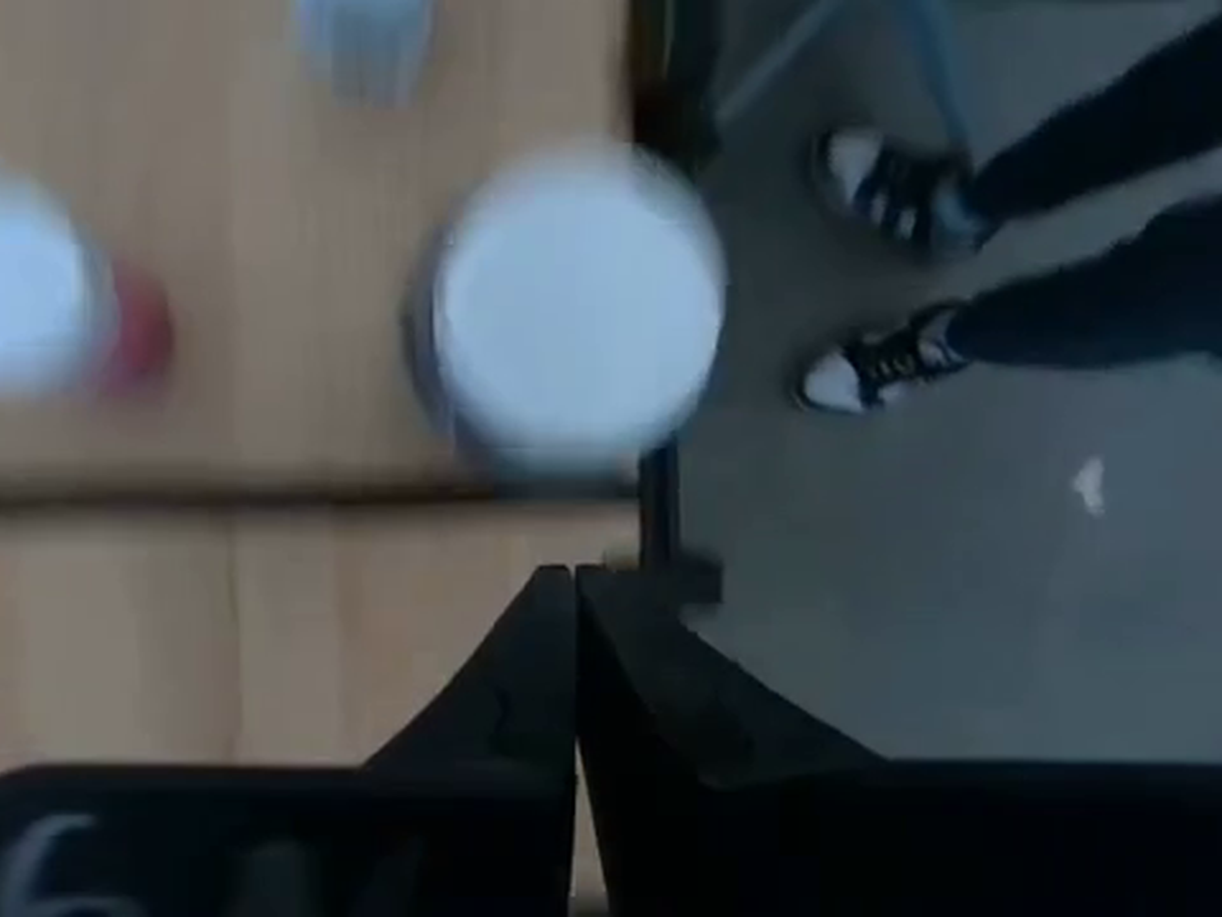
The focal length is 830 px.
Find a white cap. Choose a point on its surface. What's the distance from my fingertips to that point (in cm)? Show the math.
Where the fingertips would meet: pixel (576, 610), depth ≈ 11.0 cm
White cap: pixel (581, 276), depth ≈ 17.2 cm
Forward = object depth - fingertip depth = 17.2 - 11.0 = 6.2 cm
Right of the fingertips ≈ 0.7 cm
Down from the fingertips ≈ -5.9 cm
Straight-line distance = √(forward² + right² + down²) = √(6.2² + 0.7² + (-5.9)²) = 8.6 cm
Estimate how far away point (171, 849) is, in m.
0.034
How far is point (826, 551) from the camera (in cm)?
115.3
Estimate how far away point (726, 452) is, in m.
1.123
